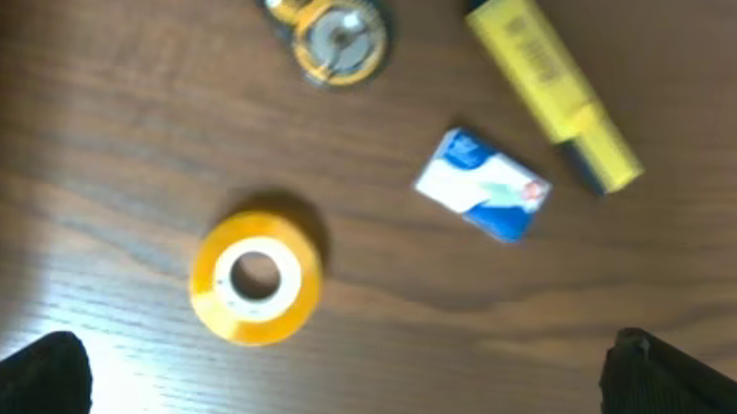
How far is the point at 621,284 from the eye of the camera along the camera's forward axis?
30.7 cm

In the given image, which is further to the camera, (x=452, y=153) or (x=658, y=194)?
(x=658, y=194)

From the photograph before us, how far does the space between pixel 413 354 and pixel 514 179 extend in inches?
3.74

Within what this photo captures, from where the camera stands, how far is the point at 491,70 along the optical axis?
0.933 ft

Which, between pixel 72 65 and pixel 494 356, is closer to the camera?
pixel 72 65

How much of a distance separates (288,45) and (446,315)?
0.15 metres

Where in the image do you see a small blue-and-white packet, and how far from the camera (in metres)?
[485, 184], 0.272 metres

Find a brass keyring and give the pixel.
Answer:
(315, 15)

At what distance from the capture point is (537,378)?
0.995 ft

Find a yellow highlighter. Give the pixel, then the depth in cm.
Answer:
(549,87), 27.5 cm

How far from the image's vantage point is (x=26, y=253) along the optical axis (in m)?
0.25

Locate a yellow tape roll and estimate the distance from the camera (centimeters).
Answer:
(253, 278), 27.3 centimeters

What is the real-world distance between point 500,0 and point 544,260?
12.6cm

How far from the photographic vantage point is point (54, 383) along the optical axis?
0.09 meters

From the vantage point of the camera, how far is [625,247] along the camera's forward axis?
1.003 feet

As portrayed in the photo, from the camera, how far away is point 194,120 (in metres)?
0.26

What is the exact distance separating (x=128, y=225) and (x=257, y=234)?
0.195 ft

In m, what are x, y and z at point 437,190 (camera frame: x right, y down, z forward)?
(0.031, -0.008, 0.271)

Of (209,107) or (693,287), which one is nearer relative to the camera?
(209,107)

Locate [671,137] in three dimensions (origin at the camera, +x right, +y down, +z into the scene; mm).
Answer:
(152, -36, 305)

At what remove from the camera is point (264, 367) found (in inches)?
10.95
